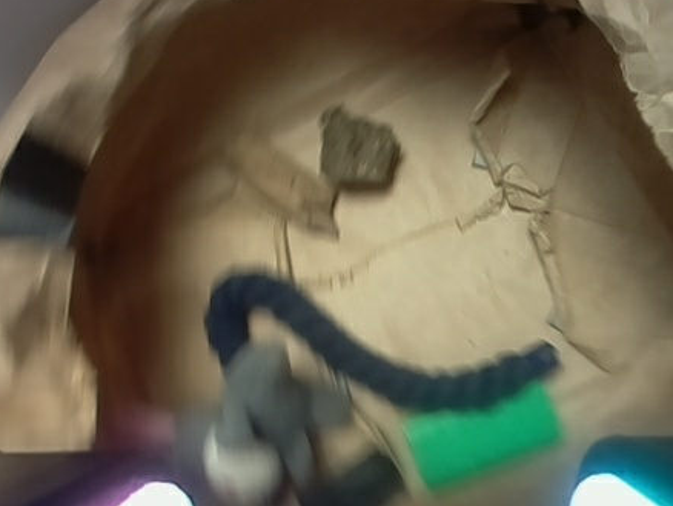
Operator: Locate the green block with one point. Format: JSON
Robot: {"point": [483, 439]}
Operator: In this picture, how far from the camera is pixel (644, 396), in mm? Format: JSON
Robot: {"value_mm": 192}
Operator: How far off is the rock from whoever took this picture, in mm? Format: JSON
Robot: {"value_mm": 226}
